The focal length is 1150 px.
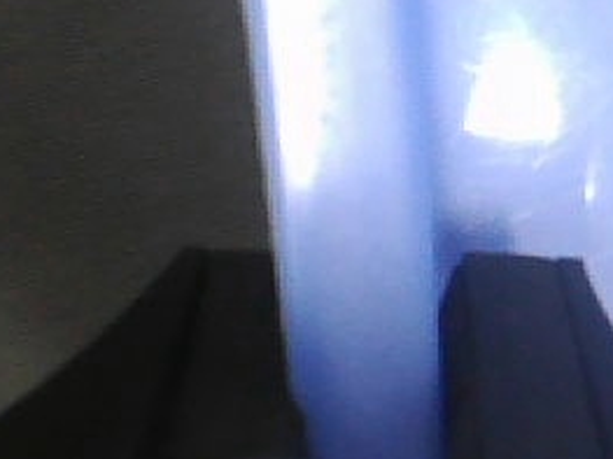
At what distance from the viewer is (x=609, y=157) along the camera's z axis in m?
0.137

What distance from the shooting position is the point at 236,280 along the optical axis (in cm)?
10.8

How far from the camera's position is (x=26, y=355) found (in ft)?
0.942

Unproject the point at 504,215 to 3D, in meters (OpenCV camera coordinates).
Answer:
(0.024, -0.002, 0.142)

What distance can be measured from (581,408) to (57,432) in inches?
1.50

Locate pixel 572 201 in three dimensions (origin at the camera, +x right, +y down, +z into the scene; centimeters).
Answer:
(3.2, -0.3, 14.0)

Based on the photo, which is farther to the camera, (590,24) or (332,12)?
(590,24)

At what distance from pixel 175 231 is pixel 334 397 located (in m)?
0.175

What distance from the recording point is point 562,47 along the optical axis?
0.436 feet

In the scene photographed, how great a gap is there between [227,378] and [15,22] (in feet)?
0.641

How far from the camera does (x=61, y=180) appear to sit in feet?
0.906

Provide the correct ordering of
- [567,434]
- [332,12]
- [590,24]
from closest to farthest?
1. [567,434]
2. [332,12]
3. [590,24]

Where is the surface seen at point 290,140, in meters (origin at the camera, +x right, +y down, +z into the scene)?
(-0.002, -0.008, 0.107)

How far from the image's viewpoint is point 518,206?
14.1cm

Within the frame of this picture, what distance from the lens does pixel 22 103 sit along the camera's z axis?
0.897 feet

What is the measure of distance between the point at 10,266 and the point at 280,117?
0.618 feet

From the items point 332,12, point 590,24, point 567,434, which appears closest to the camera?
point 567,434

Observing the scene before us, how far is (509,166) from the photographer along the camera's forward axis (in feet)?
0.457

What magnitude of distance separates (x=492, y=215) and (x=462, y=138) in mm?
11

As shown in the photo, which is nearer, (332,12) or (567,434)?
(567,434)

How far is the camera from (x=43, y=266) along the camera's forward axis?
281 mm

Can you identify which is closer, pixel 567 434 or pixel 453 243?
pixel 567 434
